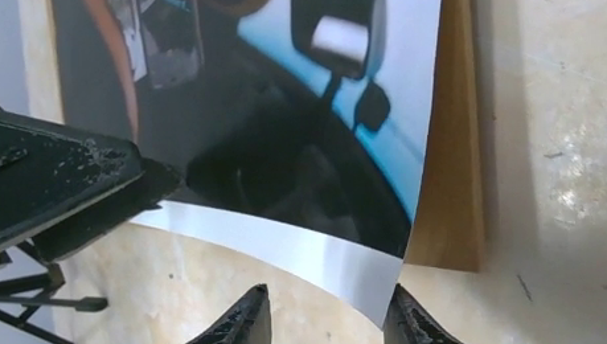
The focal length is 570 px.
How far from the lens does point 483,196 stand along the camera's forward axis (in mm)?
142

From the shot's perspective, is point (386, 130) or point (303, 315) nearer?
point (386, 130)

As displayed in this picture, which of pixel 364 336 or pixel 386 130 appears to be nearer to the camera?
pixel 386 130

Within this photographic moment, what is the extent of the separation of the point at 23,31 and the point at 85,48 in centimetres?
22.2

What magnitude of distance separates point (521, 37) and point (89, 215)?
22.2 cm

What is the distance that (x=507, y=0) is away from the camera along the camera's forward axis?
13.2cm

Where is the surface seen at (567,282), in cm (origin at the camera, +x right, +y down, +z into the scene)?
(6.0, 2.5, 12.4)

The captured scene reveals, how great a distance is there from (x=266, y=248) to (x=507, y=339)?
0.110 metres

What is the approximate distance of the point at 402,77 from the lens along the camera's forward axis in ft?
0.505

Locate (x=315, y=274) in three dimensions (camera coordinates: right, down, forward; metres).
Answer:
(0.004, 0.036, 0.196)

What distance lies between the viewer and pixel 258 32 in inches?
8.45

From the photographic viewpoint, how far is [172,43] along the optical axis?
0.923 feet

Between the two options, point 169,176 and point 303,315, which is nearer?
point 303,315

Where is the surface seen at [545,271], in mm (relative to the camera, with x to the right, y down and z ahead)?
(57, 23, 128)

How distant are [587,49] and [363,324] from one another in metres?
0.111

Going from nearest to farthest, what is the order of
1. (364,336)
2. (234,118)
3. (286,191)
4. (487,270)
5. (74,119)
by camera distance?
(487,270) → (364,336) → (286,191) → (234,118) → (74,119)

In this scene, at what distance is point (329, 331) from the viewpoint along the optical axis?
7.99 inches

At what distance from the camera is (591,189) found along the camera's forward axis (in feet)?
0.386

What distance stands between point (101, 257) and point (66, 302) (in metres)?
0.050

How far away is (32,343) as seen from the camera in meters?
0.686

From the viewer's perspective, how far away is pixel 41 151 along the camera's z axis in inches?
7.49

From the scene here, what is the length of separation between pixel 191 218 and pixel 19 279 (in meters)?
0.293

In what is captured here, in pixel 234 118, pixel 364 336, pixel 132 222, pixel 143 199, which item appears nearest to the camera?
pixel 364 336
